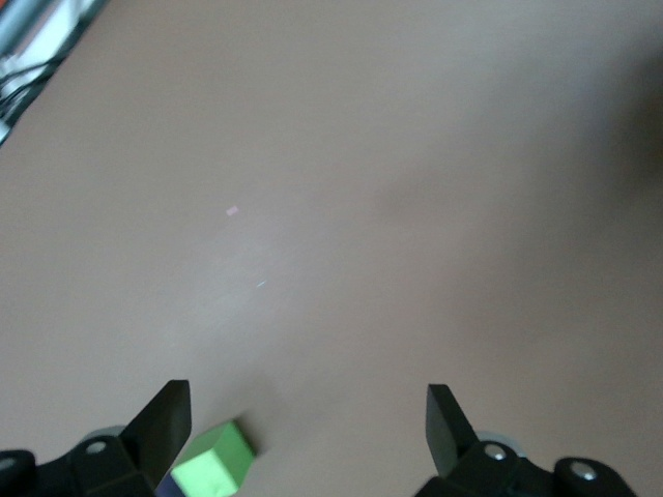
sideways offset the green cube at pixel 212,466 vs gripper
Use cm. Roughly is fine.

It comes to 13cm to the left.

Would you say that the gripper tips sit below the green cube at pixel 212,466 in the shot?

No.

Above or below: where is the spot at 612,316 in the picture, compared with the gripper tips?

In the picture, the spot at 612,316 is above the gripper tips.

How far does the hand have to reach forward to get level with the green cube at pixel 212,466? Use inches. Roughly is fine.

About 11in.

